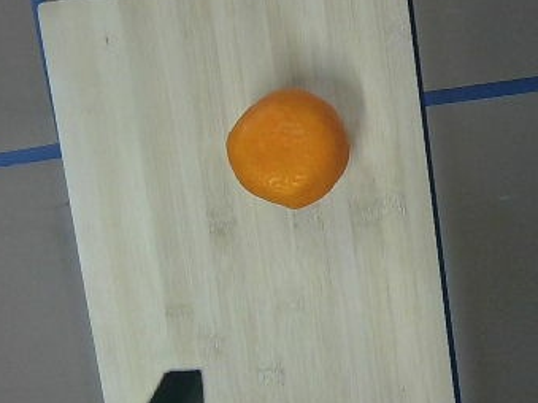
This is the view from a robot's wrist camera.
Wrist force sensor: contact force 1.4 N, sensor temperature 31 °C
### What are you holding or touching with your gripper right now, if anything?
Nothing that can be seen

### What's the spacing between the jaw tips and the orange @ (286, 148)? Measure in centimetres.
About 27.9 cm.

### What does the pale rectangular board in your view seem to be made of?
Light wood, likely bamboo

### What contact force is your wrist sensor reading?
My wrist sensor reads a contact force of 1.4 N.

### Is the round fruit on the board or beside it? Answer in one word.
On

